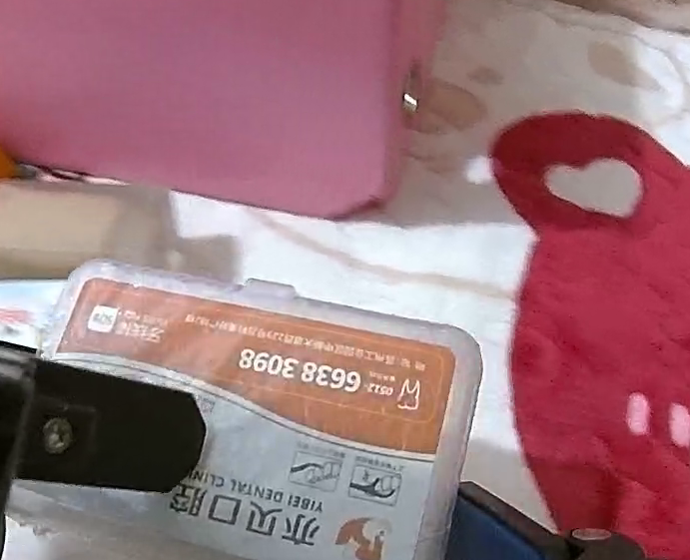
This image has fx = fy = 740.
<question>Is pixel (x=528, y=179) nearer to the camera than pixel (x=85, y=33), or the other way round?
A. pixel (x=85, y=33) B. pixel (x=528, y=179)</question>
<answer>A. pixel (x=85, y=33)</answer>
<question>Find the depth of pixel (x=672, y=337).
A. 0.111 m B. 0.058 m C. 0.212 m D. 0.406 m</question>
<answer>C. 0.212 m</answer>
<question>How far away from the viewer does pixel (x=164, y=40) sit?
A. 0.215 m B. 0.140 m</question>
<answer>A. 0.215 m</answer>
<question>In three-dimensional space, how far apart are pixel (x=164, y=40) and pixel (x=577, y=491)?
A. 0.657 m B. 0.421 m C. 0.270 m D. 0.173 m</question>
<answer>D. 0.173 m</answer>
